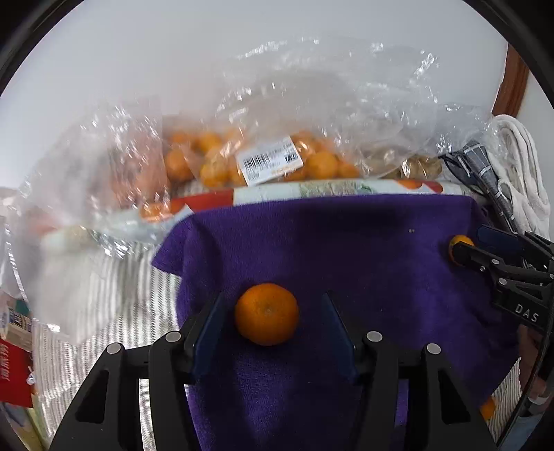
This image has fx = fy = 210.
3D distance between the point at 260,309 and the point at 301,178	13 centimetres.
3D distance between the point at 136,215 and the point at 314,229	15 centimetres.
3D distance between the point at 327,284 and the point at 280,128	15 centimetres.
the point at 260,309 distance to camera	12 centimetres.
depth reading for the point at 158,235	16 centimetres.
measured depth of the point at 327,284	15 centimetres.
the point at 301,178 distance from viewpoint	19 centimetres.
